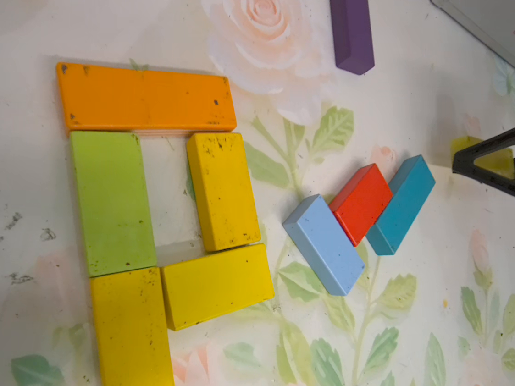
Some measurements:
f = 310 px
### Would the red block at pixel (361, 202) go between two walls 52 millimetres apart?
yes

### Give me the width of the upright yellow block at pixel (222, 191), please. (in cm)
That'd be about 3.2 centimetres.

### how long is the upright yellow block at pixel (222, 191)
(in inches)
My estimate is 2.3 inches.

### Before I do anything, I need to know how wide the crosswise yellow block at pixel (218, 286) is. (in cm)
Best guess: 3.0 centimetres.

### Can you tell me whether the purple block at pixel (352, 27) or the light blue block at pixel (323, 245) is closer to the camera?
Pretty sure it's the light blue block.

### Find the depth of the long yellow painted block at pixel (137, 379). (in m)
The camera is 0.135 metres from the long yellow painted block at pixel (137, 379).

